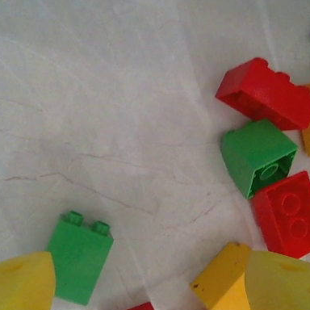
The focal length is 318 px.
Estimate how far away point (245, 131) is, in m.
0.187
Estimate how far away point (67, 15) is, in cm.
17.9
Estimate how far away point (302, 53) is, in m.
0.214
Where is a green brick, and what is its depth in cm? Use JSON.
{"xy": [81, 255], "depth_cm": 16.6}
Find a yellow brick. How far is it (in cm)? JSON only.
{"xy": [226, 283], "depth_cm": 17.7}
